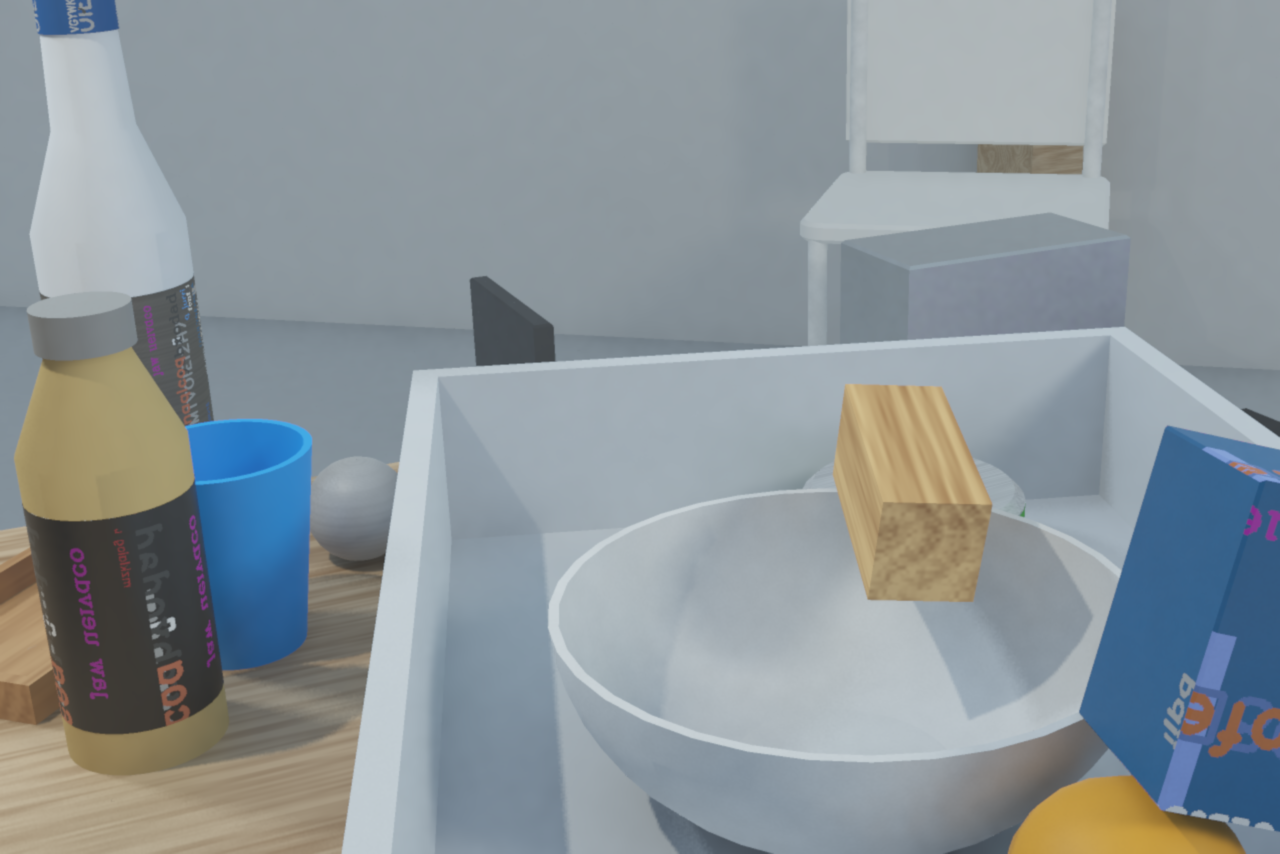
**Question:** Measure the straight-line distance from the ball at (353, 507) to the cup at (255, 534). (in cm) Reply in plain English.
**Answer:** About 8.3 cm apart.

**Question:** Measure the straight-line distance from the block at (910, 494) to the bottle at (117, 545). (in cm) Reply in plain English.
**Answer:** About 23.8 cm apart.

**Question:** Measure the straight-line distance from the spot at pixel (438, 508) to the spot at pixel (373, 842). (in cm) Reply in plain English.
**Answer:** About 25.2 cm apart.

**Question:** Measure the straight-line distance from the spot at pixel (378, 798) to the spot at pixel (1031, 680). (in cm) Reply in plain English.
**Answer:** About 22.9 cm apart.

